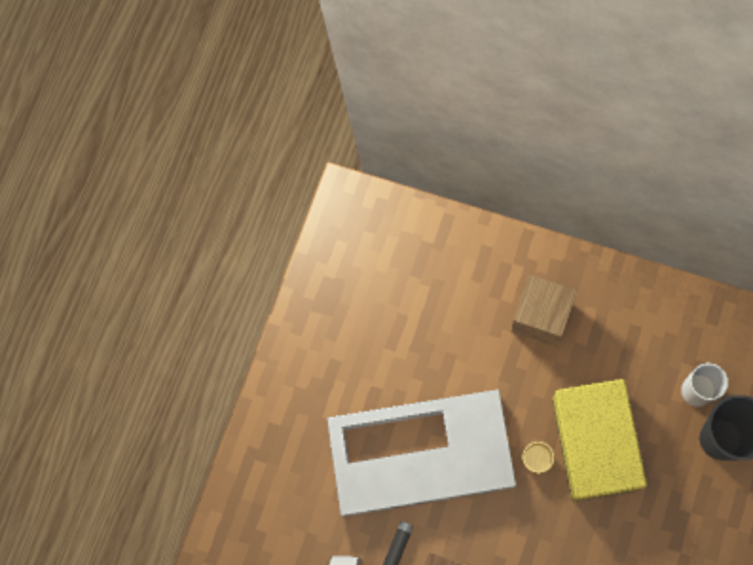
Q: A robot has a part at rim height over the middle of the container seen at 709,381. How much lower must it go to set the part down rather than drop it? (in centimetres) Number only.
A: 4.7
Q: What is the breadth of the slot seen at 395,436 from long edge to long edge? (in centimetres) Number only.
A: 4.0
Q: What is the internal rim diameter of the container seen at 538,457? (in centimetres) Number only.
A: 2.9
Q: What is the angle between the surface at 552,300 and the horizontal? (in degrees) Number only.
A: 0
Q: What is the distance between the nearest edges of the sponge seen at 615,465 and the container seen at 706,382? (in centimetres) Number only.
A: 6.3
